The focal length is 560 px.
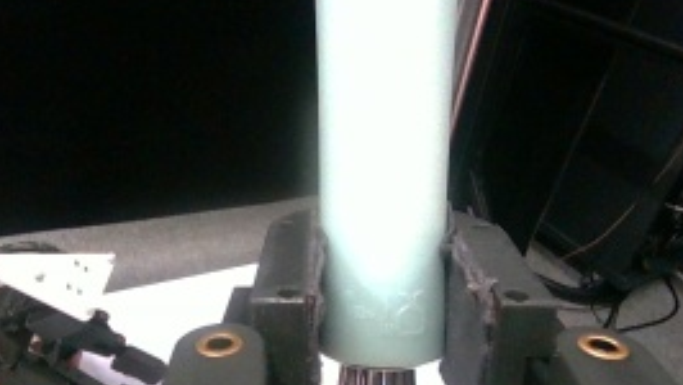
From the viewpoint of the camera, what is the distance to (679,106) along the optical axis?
1321mm

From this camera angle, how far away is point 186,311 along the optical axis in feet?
1.688

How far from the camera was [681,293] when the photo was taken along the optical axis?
1.770 metres

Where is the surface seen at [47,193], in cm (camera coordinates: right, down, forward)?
(-70.7, 0.4, 131.5)

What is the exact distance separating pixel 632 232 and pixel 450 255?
1616 millimetres

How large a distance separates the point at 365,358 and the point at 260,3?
52.45 inches

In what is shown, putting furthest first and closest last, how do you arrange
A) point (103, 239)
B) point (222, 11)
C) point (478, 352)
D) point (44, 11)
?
point (103, 239) → point (222, 11) → point (44, 11) → point (478, 352)

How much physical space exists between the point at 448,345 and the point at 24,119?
1.324 m

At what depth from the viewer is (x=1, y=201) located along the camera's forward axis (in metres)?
1.269

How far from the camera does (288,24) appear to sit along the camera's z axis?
139.8 centimetres

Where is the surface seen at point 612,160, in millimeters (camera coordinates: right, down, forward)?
(714, -82, 1506)

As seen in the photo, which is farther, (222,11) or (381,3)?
(222,11)

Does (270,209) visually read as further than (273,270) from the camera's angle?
Yes

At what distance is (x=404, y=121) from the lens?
0.302ft

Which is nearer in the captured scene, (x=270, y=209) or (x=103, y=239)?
(x=103, y=239)

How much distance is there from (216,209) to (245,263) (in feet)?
0.685

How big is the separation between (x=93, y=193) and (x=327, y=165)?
1422 mm

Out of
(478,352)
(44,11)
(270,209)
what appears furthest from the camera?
(270,209)

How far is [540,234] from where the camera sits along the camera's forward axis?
1799 millimetres

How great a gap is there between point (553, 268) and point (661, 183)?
0.443 meters

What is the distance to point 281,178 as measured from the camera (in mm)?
1652

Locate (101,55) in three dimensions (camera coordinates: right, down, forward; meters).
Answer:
(-0.518, -0.294, 1.205)

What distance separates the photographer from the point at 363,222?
94mm
